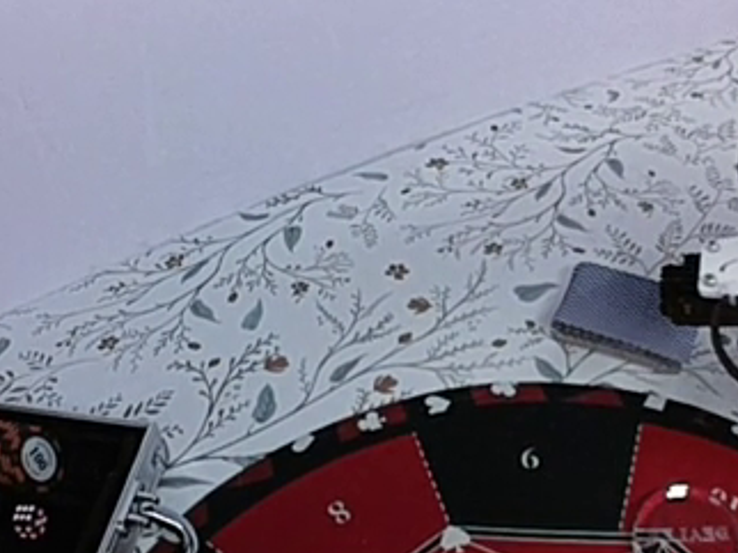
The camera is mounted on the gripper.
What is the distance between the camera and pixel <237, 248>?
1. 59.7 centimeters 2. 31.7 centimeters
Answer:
1
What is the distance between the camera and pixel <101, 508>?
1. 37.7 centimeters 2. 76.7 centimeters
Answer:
1
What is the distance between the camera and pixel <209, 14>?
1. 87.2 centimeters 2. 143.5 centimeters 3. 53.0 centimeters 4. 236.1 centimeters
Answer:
3
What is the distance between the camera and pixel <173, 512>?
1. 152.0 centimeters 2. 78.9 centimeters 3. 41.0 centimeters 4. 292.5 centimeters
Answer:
3
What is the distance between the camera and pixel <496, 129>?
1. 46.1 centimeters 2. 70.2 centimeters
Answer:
2
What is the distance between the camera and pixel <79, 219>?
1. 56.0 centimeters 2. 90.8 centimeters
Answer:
1
